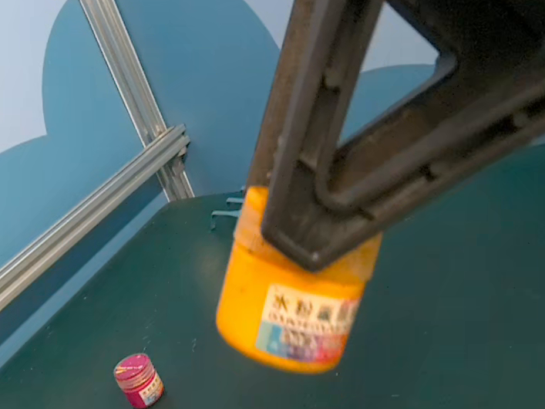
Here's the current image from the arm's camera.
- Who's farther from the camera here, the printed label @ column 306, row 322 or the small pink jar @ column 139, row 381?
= small pink jar
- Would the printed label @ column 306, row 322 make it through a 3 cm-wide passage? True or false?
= True
